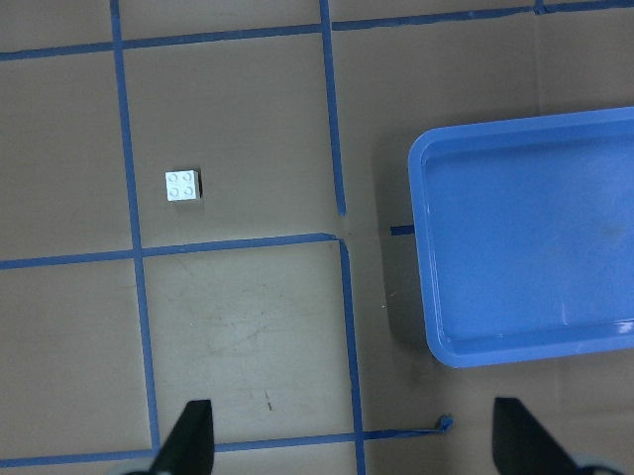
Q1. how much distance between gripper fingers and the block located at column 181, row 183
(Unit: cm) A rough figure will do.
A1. 43 centimeters

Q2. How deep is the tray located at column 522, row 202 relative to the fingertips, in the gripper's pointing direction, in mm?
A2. 378 millimeters

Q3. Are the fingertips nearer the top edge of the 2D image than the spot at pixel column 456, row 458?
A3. Yes

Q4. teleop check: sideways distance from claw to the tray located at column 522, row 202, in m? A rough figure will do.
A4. Right 0.22 meters

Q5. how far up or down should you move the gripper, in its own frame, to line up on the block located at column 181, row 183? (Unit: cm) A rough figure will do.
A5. Up 8 centimeters

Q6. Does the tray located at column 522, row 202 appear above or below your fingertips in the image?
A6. Above

